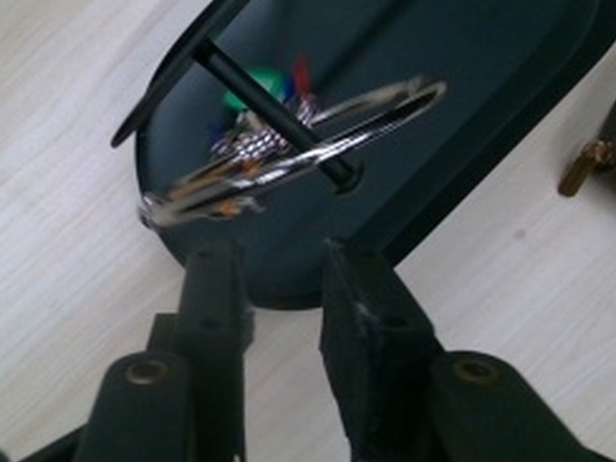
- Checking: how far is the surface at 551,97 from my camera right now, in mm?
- 321 millimetres.
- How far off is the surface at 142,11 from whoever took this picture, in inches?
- 10.7 inches.
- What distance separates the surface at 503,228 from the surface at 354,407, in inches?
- 10.3 inches.
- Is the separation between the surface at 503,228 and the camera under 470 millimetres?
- Yes.
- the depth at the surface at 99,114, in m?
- 0.270 metres.
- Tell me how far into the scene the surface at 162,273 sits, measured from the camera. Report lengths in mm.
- 284 millimetres.
